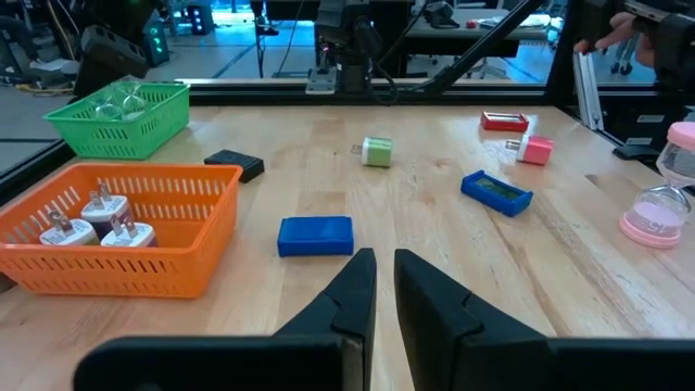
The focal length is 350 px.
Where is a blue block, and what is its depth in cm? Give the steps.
Position in the image: (315, 236)
Edges: (278, 236), (353, 235)
Size in pixels = √((353 − 278)² + (236 − 235)²) = 75 px
Actual size ≈ 6.1 cm
Depth = focal length × actual size ÷ size in pixels = 350 × 6.1 ÷ 75 = 28.5 cm
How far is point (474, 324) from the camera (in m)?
0.062
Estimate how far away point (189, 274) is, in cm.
23.0
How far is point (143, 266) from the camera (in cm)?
22.4
